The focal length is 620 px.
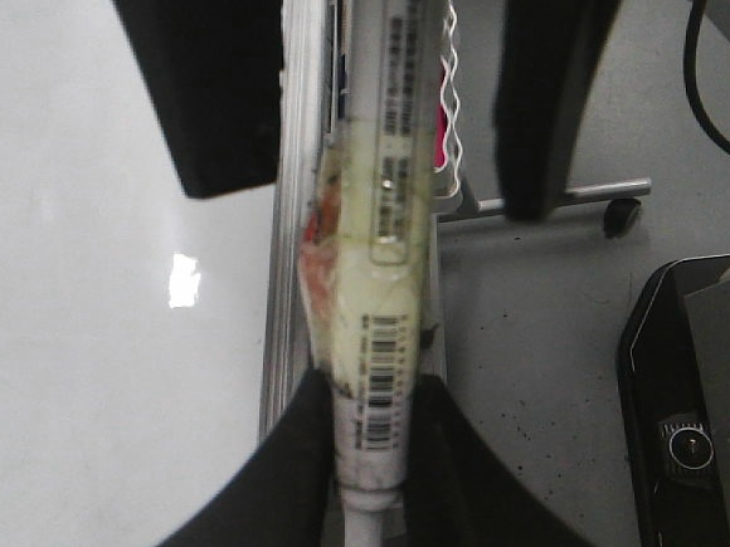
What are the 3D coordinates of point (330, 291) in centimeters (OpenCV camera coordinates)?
(-0.6, 0.3, 10.2)

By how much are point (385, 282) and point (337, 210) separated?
0.015 metres

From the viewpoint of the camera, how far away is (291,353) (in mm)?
237

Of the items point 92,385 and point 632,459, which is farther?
point 632,459

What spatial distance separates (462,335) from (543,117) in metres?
1.029

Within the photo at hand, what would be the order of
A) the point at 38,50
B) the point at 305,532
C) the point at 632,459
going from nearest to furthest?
1. the point at 305,532
2. the point at 38,50
3. the point at 632,459

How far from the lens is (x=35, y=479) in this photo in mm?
194

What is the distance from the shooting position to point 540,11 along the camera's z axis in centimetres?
8.8

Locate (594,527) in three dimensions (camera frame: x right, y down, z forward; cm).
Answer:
(34.5, 38.0, 95.4)

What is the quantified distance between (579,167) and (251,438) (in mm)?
1045

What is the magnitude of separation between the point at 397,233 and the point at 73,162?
17.3cm

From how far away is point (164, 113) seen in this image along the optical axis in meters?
0.092

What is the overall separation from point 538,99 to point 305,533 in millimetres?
70

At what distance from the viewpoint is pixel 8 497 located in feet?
0.624

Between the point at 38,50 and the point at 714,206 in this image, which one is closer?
the point at 38,50

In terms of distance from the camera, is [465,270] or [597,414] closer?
[597,414]

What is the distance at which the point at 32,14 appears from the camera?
230mm

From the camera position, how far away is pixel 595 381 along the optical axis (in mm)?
1015

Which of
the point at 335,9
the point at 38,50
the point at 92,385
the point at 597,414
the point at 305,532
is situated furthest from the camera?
the point at 597,414

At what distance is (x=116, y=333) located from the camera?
0.704 ft

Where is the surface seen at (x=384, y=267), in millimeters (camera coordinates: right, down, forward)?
(3, -1, 94)

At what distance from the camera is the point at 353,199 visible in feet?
0.300

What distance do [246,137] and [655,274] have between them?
0.997 meters
